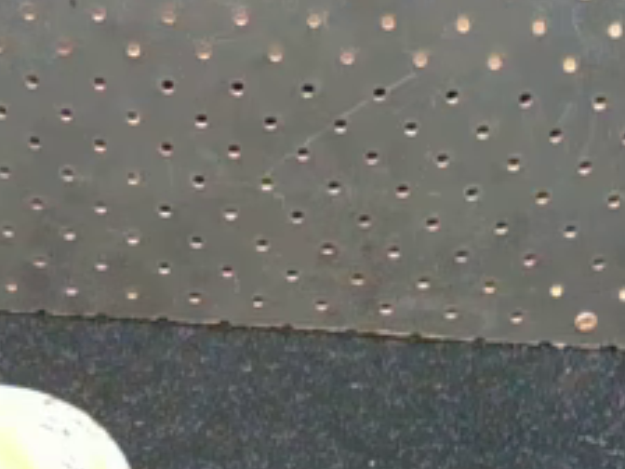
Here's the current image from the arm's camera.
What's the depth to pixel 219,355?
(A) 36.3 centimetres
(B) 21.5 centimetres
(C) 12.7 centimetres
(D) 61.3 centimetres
A
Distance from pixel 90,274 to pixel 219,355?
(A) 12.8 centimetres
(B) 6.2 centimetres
B
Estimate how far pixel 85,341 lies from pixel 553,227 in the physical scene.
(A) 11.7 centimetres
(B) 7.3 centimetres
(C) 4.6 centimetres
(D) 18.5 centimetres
D
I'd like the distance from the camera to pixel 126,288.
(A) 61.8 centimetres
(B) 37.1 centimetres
B
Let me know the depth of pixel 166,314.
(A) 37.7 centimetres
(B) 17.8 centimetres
A
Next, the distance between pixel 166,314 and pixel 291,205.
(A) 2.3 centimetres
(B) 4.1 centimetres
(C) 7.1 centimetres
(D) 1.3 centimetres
C
